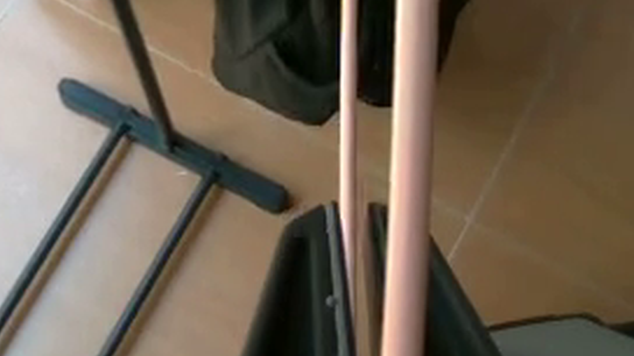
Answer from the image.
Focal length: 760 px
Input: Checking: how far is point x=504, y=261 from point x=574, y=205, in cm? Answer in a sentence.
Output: It's about 14.4 centimeters.
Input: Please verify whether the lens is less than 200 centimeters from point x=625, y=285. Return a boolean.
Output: True
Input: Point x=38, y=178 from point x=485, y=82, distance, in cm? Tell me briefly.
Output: 72.8 centimeters
